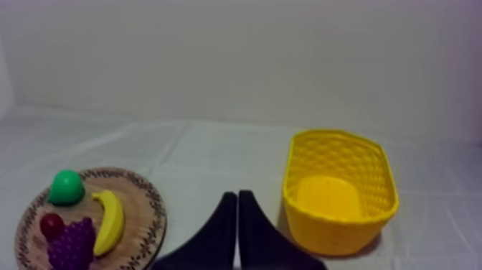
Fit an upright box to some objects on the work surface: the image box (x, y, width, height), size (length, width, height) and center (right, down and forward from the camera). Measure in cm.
yellow basket: [283, 130, 116, 126], [22.5, 18.0, 10.9], [16.1, 9.6, 44.8] cm

